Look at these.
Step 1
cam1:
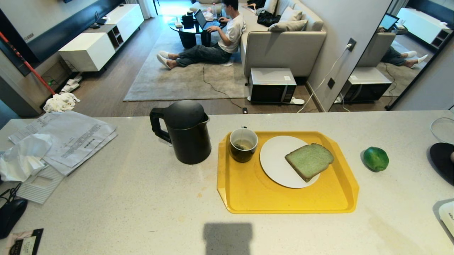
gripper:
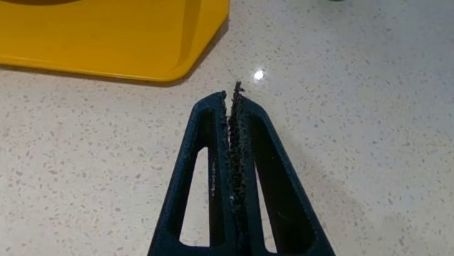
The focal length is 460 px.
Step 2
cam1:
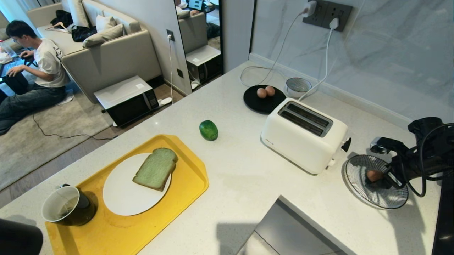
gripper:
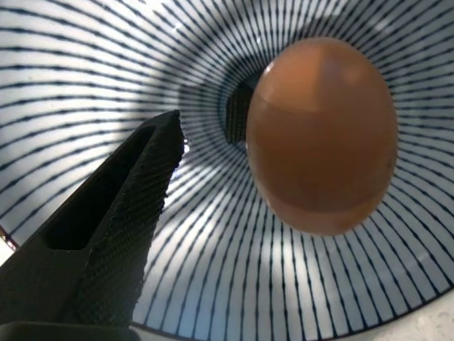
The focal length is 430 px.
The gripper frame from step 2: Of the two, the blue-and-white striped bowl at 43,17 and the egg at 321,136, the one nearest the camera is the egg.
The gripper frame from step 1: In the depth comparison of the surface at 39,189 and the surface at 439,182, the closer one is the surface at 39,189.
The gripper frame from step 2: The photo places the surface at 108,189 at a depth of 0.098 m.
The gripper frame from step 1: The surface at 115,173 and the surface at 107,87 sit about 0.078 m from each other.
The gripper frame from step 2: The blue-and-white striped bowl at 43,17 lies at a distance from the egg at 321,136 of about 0.084 m.
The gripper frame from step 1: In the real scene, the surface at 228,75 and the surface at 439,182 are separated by 0.191 m, point to point.
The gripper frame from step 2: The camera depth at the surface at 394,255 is 0.162 m.
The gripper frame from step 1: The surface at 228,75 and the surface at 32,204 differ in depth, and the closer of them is the surface at 32,204.
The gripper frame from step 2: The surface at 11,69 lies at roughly 0.130 m from the camera.
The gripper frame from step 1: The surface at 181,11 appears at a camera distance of 0.427 m.
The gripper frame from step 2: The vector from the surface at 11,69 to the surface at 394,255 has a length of 0.143 m.
